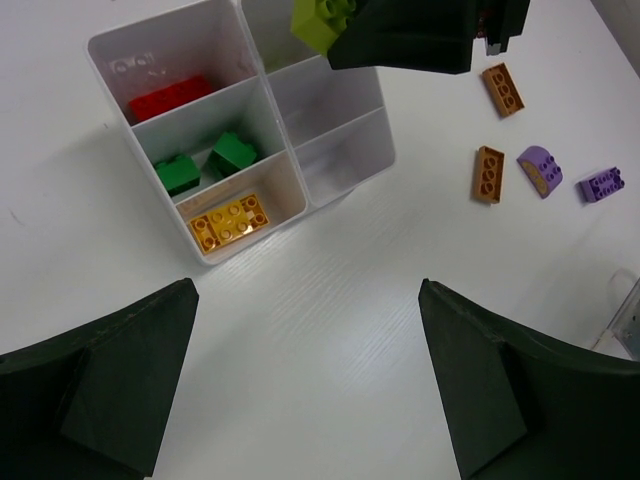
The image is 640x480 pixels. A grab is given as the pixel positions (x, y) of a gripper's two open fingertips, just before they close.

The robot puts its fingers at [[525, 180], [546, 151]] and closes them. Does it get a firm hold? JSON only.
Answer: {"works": true}

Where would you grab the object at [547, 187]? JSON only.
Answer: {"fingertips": [[511, 172], [559, 161]]}

